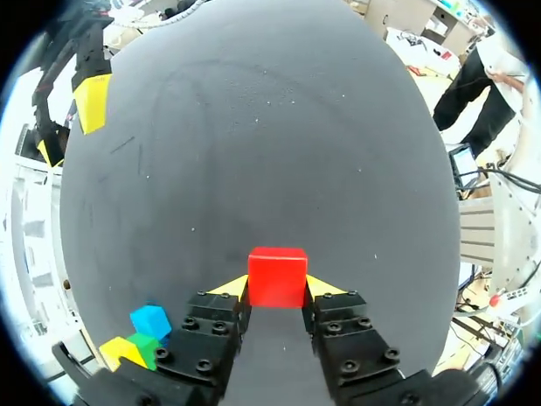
Does the camera see pixel <130, 194> at a greater distance than the red cube near <278, 274>? (Y/N) Y
How much distance separates the camera from pixel <285, 285>? Tell me briefly. Pixel <285, 285> is at a depth of 9.2 cm.
Which is farther from the spot the photo was taken from, pixel <165, 267> or pixel <376, 301>? Tell me briefly. Of pixel <165, 267> and pixel <376, 301>, the more remote from the camera is pixel <165, 267>.
